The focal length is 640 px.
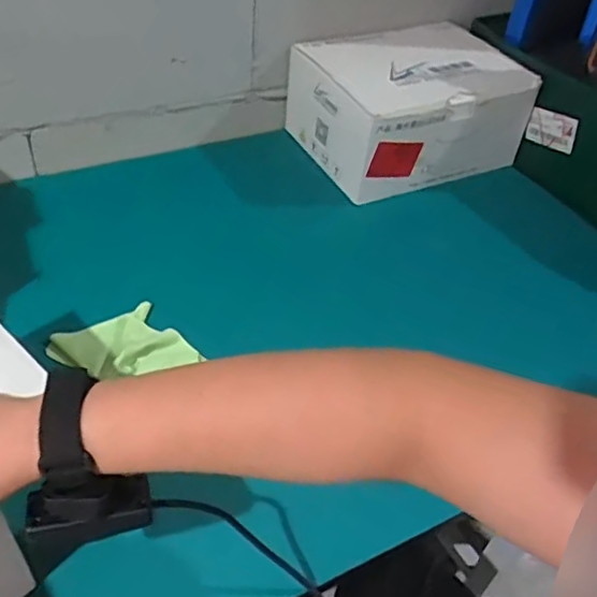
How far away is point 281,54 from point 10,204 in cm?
40.5

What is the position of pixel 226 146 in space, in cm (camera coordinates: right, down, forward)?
(-10.2, -21.3, 89.6)

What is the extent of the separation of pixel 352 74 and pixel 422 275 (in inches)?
11.46

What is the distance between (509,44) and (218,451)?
78.4 centimetres

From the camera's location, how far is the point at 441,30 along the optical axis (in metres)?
0.871

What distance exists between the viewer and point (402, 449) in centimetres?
33.9

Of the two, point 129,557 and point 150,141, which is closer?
point 129,557

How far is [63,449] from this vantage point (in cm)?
34.2

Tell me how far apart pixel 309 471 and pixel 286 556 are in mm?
151

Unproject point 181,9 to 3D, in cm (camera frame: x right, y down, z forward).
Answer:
(-13.9, -34.6, 76.5)

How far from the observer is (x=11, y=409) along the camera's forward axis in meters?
0.357

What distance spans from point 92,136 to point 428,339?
56.7 cm

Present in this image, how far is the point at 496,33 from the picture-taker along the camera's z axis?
934 mm

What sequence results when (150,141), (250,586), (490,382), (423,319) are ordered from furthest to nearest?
(423,319)
(150,141)
(250,586)
(490,382)

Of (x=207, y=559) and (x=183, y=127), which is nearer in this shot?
(x=207, y=559)

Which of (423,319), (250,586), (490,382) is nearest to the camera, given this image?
(490,382)

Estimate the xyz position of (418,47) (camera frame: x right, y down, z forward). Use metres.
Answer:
(0.158, -0.332, 0.846)

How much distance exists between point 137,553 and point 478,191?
0.622m

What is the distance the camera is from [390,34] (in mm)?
857

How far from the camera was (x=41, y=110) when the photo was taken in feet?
2.511

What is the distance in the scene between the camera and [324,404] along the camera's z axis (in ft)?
1.132

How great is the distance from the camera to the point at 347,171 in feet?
2.675
